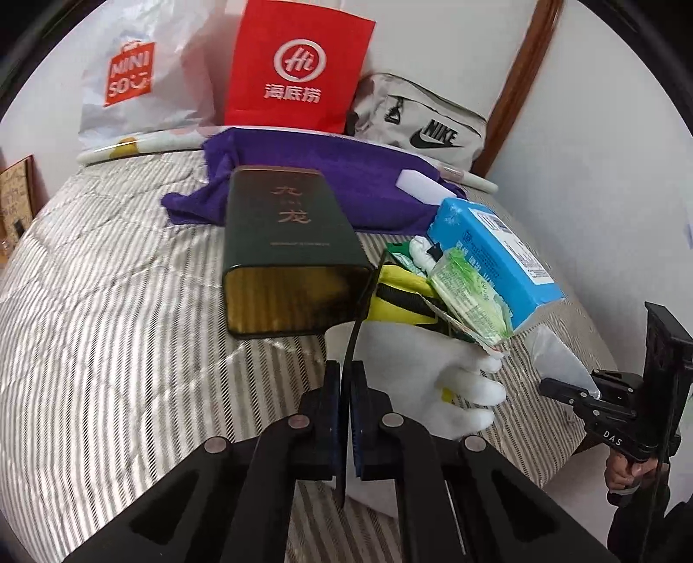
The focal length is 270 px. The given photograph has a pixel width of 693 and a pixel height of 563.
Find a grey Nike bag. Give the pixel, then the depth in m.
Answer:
(420, 121), 0.427 m

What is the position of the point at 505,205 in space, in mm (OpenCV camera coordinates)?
(487, -284, 652)

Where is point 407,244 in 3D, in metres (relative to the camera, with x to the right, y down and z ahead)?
(0.069, -0.059, 0.272)

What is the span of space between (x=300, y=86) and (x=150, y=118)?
25.3cm

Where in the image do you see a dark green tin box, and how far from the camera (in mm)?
[281, 247], 126 mm

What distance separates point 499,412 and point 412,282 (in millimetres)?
127

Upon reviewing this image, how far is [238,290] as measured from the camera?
124mm

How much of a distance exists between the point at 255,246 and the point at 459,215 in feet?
0.703

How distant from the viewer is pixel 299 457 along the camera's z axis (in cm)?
6.3

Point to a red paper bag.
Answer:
(299, 69)

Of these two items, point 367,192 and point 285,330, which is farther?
point 367,192

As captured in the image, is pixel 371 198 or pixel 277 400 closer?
pixel 277 400

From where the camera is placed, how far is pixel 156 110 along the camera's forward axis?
242 mm

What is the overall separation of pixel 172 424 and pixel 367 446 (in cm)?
11.2

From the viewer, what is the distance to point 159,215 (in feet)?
0.682

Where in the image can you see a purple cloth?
(333,180)

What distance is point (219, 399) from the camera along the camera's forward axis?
0.129m

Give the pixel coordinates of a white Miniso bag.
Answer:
(130, 78)

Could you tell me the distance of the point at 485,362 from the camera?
5.68 inches

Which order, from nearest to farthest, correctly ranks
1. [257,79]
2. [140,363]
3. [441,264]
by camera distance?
[140,363]
[441,264]
[257,79]

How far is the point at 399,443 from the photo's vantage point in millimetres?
64

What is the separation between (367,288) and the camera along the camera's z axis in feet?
0.498
